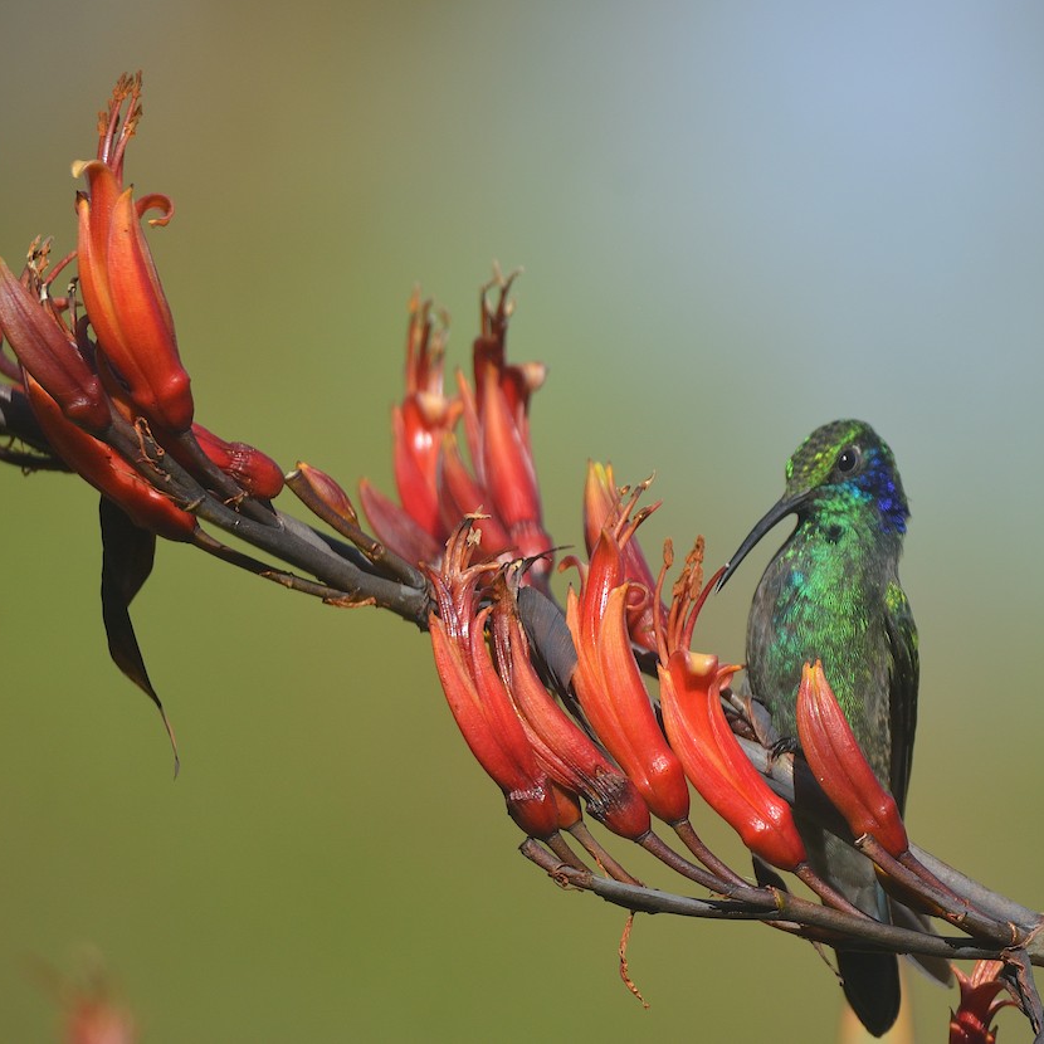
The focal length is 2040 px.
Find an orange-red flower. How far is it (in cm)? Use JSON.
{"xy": [127, 276], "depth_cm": 30.4}
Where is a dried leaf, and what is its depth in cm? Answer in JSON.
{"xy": [122, 591], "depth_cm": 31.7}
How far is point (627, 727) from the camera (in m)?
0.31
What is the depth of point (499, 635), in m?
0.32
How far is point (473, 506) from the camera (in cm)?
39.7
